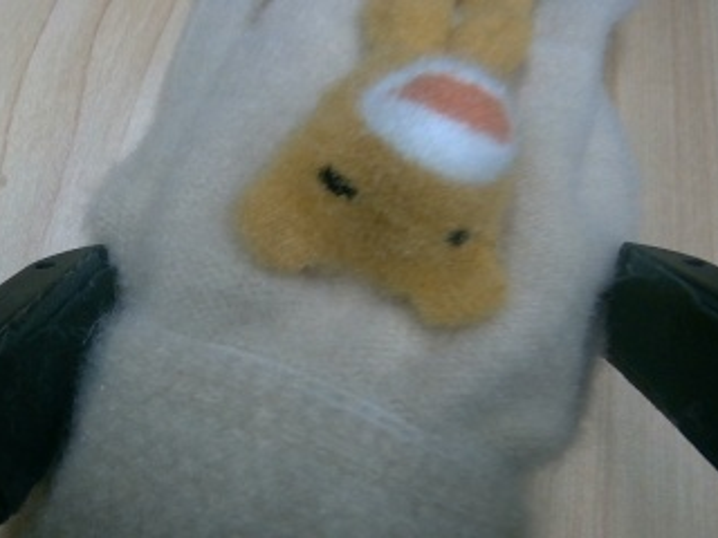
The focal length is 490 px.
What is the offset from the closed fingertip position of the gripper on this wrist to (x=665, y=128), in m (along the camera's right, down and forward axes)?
(0.092, -0.036, 0.040)

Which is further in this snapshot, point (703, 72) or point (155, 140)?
point (703, 72)

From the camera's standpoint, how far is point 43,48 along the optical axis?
11.9 centimetres

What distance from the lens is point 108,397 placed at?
6.0cm

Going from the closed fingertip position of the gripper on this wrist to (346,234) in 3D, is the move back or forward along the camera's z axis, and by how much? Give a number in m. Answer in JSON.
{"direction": "back", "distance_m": 0.046}

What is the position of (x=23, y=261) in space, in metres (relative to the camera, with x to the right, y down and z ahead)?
(-0.074, -0.002, 0.102)

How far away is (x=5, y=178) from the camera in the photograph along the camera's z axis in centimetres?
10.7

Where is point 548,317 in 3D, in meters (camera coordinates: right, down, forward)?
(0.026, 0.007, 0.068)

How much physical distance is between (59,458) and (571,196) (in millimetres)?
80

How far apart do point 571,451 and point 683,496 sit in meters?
0.027

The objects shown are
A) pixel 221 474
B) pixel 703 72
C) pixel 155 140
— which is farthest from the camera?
pixel 703 72

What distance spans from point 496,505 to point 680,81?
14.9cm

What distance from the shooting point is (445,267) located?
62 mm

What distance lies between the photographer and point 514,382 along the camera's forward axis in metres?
0.066

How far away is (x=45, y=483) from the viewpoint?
0.059 meters

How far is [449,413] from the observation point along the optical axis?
0.204ft

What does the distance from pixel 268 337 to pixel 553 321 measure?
0.039 m

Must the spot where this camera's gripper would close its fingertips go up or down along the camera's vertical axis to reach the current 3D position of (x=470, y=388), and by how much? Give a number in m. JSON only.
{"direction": "down", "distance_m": 0.020}

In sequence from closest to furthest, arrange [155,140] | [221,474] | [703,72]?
[221,474] < [155,140] < [703,72]

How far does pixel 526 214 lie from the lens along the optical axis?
2.75 inches

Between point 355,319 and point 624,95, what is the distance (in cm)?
13.1

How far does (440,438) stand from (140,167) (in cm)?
7.9

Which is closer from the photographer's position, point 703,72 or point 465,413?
point 465,413

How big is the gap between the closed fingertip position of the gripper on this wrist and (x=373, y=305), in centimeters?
4.6

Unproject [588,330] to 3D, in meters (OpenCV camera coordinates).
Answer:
(0.035, 0.009, 0.077)

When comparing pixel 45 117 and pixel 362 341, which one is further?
pixel 45 117

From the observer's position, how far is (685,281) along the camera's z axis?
0.071 m
